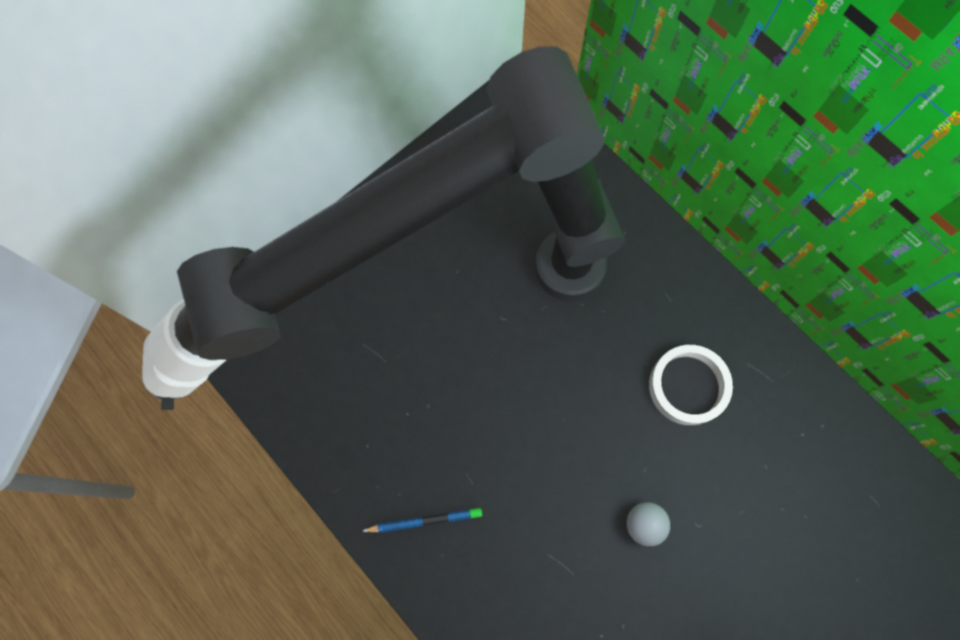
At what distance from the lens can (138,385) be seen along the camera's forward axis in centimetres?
165.2

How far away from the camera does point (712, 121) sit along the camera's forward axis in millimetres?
1082

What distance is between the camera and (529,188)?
984mm

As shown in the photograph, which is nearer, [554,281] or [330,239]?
[330,239]

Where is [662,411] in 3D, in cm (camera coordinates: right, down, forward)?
(21.8, 10.9, 89.5)

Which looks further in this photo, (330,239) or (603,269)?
(603,269)

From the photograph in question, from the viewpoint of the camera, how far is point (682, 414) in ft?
2.880

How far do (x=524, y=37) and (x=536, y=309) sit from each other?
46.08 inches

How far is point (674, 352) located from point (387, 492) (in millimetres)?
380

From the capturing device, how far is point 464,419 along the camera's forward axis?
0.903 meters

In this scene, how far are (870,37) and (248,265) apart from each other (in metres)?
0.662

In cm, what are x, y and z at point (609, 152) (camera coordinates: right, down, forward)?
(17.3, -22.3, 99.6)

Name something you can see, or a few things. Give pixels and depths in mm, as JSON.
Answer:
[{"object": "pencil", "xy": [425, 520], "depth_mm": 864}]

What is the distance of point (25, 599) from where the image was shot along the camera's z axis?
153.5 cm

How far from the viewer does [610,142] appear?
1.367m

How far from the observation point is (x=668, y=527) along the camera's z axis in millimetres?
831

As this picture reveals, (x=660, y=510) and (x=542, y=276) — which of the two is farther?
(x=542, y=276)

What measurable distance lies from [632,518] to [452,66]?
583 millimetres
